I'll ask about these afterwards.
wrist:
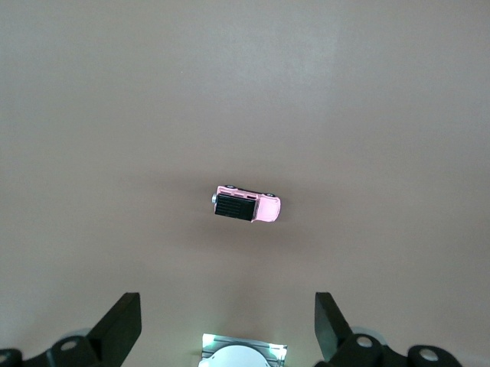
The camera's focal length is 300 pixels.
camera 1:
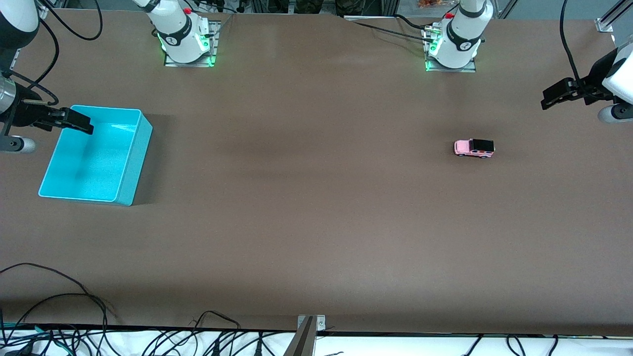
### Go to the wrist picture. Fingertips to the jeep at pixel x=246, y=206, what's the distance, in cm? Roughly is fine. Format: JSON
{"value_cm": 38}

